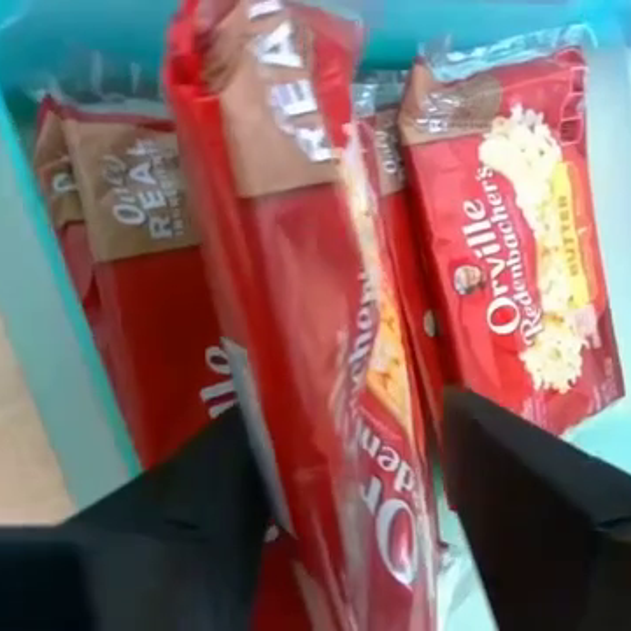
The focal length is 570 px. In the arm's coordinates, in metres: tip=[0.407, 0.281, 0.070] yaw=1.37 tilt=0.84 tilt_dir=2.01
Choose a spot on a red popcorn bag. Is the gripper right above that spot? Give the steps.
Red popcorn bag: at (304, 283)
Where the gripper would land: (360, 420)
Gap right in the image ≈ -0.029 m
Gap up in the image ≈ 0.021 m
Image right, in the arm's axes = (cos(yaw), sin(yaw)) = (cos(1.37), sin(1.37)) = (0.199, 0.980)
Image up, in the arm's axes = (-sin(yaw), cos(yaw)) = (-0.980, 0.199)
Move = gap right × image right + gap up × image up = -0.029 × (0.199, 0.980) + 0.021 × (-0.980, 0.199) = (-0.026, -0.024) m
Target = tip + move = (0.407, 0.281) + (-0.026, -0.024) = (0.381, 0.257) m
Distance to move = √((-0.026)² + (-0.024)²) = 0.035 m
Lined up (within 0.02 m)? 0.035 ≥ 0.02, so no
